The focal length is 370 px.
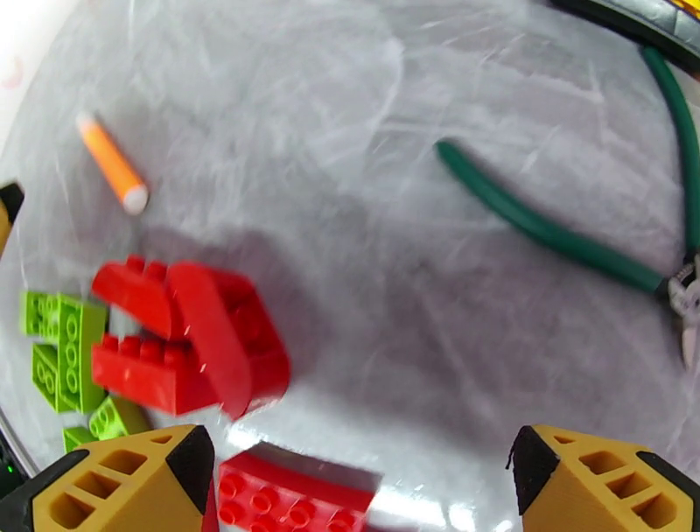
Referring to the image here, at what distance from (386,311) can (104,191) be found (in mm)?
195

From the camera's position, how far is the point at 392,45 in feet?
0.498

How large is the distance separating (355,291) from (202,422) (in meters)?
0.099

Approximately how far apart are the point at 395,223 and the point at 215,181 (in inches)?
3.55

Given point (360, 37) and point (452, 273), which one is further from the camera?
point (360, 37)

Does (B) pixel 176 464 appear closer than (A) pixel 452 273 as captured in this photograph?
Yes

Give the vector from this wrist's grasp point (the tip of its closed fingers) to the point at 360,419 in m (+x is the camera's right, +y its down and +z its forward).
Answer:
(-0.002, 0.010, 0.047)

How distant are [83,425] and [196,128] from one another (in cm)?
21.2

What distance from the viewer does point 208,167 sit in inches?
6.65

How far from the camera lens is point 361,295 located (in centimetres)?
14.2

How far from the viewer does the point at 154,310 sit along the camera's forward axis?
0.130m

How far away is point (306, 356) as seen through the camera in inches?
5.69

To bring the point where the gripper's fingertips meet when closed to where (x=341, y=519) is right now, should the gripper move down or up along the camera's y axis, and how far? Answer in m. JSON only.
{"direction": "down", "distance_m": 0.045}

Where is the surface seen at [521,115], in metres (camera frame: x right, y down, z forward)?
(0.068, -0.064, 0.133)

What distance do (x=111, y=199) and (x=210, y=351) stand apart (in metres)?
0.143

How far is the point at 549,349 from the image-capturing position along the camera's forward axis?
0.122 meters

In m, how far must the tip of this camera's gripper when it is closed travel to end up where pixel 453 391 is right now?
0.051

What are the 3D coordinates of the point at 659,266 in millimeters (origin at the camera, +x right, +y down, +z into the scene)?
(124, -1, 112)

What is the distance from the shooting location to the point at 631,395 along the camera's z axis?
10.9cm

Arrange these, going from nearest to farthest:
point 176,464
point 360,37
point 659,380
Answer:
point 176,464 → point 659,380 → point 360,37

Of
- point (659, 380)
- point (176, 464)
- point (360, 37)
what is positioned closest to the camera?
point (176, 464)

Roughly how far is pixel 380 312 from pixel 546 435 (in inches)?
3.05

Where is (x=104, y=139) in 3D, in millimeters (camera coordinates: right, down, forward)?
(-170, -86, 188)

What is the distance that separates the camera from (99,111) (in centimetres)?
21.0

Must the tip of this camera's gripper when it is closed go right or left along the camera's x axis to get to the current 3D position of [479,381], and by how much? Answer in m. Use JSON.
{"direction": "right", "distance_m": 0.042}

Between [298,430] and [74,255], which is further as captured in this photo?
[74,255]

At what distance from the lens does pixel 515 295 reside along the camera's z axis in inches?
5.02
